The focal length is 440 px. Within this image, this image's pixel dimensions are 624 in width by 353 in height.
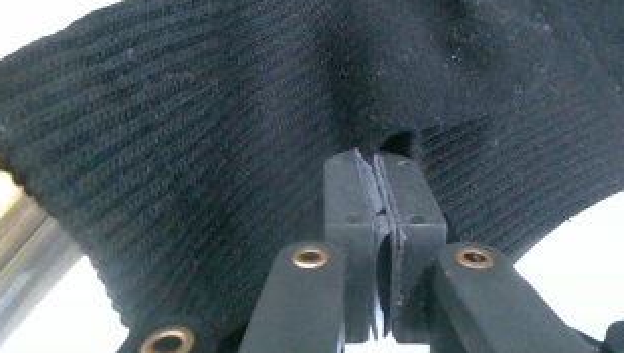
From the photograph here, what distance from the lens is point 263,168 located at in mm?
98

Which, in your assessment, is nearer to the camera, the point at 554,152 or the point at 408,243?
the point at 408,243

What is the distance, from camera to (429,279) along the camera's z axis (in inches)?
2.88

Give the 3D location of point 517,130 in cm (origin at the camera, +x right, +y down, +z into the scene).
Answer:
(6.0, -1.4, 12.6)

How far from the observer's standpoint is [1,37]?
11.1 cm

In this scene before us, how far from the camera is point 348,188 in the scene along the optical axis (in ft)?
0.283

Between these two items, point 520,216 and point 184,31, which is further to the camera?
point 520,216

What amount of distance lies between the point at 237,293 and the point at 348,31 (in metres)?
0.071

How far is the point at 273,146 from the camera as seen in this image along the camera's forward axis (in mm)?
100

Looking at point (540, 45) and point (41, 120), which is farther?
point (540, 45)

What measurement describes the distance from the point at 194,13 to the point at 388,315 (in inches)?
2.89

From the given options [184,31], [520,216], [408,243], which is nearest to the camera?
[408,243]

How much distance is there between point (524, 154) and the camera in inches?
4.84

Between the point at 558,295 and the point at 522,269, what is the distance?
0.59 inches

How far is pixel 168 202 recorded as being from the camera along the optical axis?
8.7cm

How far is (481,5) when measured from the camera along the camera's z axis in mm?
122

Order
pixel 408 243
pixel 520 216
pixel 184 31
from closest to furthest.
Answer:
pixel 408 243, pixel 184 31, pixel 520 216

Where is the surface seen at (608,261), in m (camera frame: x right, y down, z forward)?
(0.096, 0.027, 0.138)

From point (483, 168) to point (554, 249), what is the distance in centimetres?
3.3

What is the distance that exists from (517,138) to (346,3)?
0.062 m

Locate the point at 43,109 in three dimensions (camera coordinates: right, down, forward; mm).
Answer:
(-48, -12, 79)

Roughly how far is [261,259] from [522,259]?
0.069 m

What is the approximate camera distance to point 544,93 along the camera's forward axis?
137 millimetres
